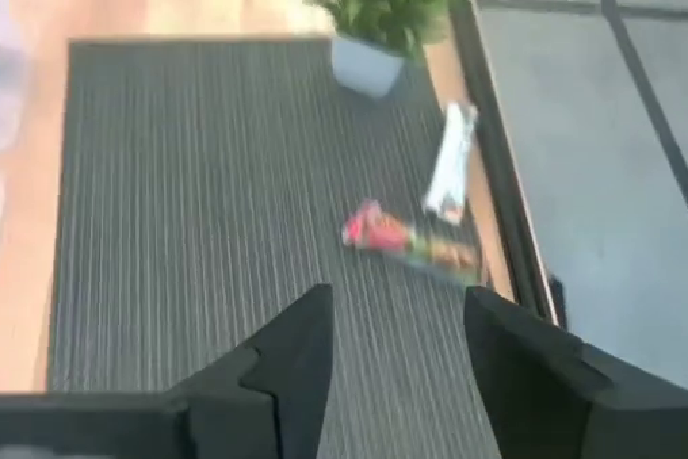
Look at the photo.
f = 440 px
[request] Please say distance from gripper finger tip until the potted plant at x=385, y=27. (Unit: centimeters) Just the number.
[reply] 34
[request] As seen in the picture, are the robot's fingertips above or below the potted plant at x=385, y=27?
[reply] below
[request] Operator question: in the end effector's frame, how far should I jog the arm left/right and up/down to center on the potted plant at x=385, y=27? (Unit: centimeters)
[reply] 1 to the right / 10 up
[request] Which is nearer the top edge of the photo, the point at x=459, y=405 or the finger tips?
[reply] the finger tips
